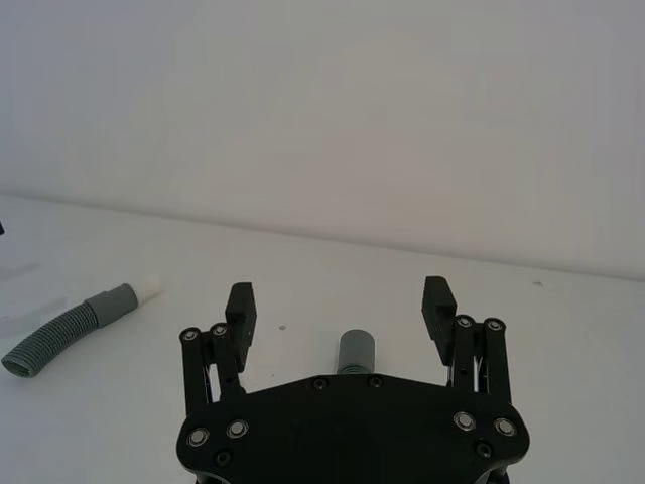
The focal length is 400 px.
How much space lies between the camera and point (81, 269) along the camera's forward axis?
1.298 ft

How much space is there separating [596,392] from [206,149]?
0.42 meters

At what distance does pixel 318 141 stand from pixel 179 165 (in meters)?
0.17

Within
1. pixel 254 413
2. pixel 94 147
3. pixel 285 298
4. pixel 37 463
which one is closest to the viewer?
pixel 254 413

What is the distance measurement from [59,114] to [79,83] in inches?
2.03

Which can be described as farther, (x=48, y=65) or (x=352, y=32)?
(x=48, y=65)

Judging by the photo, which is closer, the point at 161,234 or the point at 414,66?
the point at 414,66

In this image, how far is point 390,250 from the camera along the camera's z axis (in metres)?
0.44

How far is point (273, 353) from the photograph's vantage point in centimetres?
31.5

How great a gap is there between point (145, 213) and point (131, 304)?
0.19 metres

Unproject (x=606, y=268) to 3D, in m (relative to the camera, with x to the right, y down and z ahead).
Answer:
(0.290, 0.028, 0.403)

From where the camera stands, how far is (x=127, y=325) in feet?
1.10

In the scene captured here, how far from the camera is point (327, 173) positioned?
41.4 centimetres

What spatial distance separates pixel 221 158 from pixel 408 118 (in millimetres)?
204

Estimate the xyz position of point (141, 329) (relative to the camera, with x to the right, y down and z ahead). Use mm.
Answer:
(-153, 73, 330)

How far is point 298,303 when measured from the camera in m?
0.36

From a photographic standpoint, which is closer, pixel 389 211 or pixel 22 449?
pixel 22 449

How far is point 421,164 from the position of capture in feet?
1.27

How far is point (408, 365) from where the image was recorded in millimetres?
310

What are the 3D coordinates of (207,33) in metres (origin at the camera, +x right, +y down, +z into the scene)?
(-0.109, -0.193, 0.364)

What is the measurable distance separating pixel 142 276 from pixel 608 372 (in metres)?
0.42

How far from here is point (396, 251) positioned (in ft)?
1.43

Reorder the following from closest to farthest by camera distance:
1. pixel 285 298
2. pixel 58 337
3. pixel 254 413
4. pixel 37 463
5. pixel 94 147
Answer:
pixel 254 413, pixel 37 463, pixel 58 337, pixel 285 298, pixel 94 147
